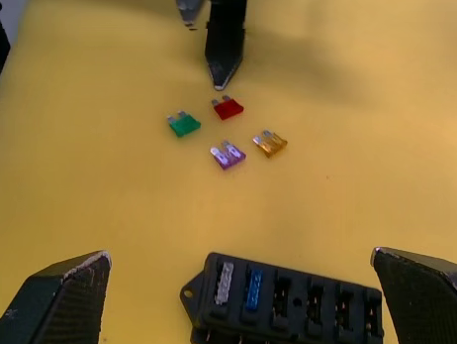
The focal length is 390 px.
Question: gripper aperture needed for the purple fuse at pixel x=228, y=155?
Answer: 0.7 inches

Question: Work out how far the purple fuse at pixel x=228, y=155 is from the camera's viewpoint.
Answer: 9.9 inches

Question: Can you tell how far the green fuse at pixel x=184, y=123 is from the camera?
Answer: 10.1 inches

